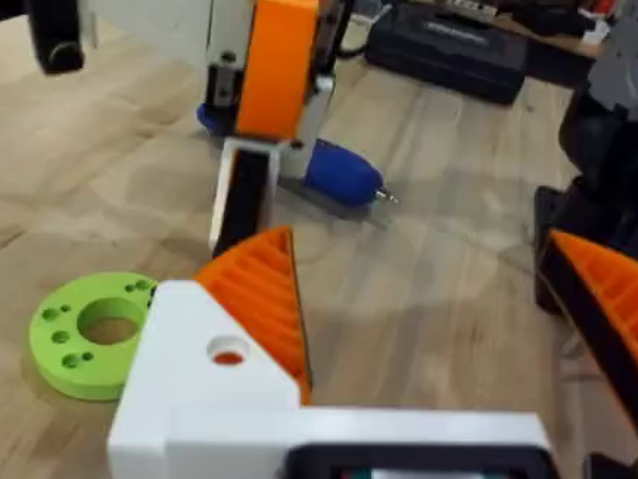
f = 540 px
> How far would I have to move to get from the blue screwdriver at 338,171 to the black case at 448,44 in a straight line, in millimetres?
About 361 millimetres
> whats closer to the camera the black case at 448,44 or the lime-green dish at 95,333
The lime-green dish
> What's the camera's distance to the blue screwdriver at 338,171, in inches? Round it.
About 18 inches
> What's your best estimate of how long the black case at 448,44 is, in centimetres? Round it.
About 21 centimetres
